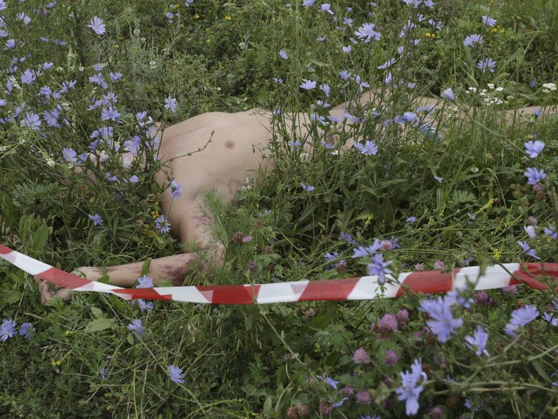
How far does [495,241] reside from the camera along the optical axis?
2.53m

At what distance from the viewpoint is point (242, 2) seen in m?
4.36

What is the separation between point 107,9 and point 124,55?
3.12 feet

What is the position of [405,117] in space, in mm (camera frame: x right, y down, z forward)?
(445, -322, 2565)

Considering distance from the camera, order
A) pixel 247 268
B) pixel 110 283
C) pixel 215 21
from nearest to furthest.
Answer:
pixel 247 268 < pixel 110 283 < pixel 215 21

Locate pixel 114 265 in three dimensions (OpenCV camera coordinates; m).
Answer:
(-0.58, 0.20, 2.61)

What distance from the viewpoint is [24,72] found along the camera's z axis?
2642 millimetres

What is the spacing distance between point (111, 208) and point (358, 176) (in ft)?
2.96

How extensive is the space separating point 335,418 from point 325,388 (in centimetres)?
12

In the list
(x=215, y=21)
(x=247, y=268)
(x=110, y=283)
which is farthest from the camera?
(x=215, y=21)

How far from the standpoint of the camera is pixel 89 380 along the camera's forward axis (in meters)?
2.21

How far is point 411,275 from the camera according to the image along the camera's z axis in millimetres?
1947

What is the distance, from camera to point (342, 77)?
266cm

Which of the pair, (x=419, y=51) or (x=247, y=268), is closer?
(x=247, y=268)

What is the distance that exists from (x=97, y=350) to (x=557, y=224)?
1.38 m

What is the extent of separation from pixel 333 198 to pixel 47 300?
41.4 inches

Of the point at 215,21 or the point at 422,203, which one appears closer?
the point at 422,203

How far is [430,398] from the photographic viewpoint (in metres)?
1.62

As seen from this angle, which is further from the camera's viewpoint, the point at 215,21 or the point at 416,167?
the point at 215,21

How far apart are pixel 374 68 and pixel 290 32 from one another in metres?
0.75

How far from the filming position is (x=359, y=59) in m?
3.29

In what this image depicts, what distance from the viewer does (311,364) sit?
1.96 m

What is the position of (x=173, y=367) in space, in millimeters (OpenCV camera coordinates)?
(-291, 435, 2033)
